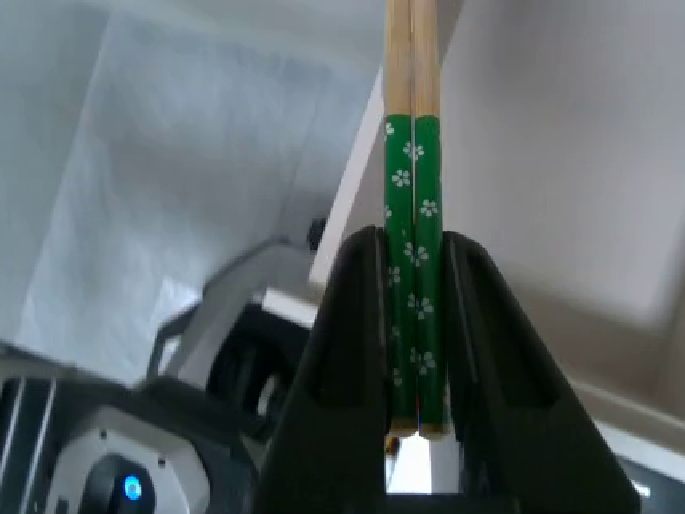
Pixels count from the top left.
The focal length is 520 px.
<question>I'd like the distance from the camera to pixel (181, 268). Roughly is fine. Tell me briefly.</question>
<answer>114 cm.</answer>
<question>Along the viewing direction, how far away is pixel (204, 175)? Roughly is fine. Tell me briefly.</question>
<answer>Somewhere near 112 cm.</answer>
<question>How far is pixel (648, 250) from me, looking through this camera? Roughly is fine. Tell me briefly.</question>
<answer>Close to 53 cm.</answer>
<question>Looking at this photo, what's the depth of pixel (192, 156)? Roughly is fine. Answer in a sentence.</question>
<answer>I'd estimate 113 cm.</answer>
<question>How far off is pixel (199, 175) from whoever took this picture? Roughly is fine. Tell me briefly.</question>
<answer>113 cm from the camera.</answer>
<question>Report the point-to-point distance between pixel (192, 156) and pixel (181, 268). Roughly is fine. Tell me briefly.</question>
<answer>approx 24 cm</answer>
